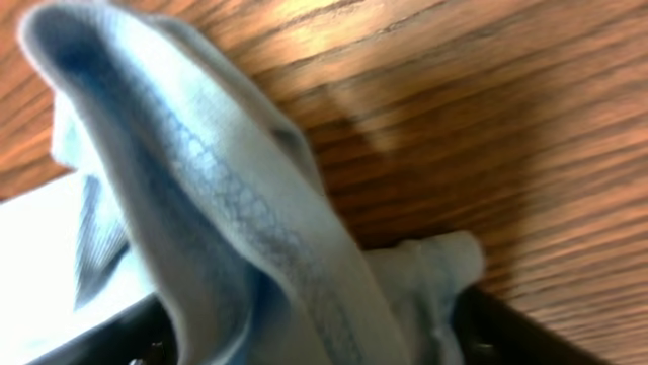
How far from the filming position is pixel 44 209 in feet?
0.355

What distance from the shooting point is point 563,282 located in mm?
89

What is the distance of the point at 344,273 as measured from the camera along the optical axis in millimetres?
79

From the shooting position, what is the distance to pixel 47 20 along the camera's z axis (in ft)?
0.264

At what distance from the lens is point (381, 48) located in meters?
0.081

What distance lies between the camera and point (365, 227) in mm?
95

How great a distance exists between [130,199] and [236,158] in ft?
0.098

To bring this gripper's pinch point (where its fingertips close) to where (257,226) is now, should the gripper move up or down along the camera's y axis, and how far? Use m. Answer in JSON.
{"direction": "up", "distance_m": 0.024}

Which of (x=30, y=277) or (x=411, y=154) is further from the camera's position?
(x=30, y=277)

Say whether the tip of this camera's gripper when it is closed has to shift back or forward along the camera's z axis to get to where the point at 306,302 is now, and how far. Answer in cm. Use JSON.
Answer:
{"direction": "back", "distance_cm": 1.7}

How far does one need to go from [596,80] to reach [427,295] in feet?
0.212

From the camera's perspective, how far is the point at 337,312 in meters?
0.078

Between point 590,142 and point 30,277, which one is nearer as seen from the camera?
point 590,142

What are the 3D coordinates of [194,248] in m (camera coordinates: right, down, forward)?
(-0.032, 0.017, 0.083)

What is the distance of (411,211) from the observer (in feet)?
0.300

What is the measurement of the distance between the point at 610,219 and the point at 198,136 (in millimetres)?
104

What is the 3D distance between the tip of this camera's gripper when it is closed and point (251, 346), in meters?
0.022

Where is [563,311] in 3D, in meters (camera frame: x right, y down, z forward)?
(0.069, 0.037, 0.092)

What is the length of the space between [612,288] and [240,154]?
0.104 metres

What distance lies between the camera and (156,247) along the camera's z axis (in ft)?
0.267

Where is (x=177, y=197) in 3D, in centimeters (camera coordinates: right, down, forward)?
(-3.6, 0.4, 8.2)

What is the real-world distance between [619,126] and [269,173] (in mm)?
83

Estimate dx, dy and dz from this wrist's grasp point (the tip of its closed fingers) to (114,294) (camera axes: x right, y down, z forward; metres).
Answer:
(-0.067, 0.002, 0.012)

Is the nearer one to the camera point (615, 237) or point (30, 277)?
point (615, 237)

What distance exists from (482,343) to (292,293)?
0.153ft
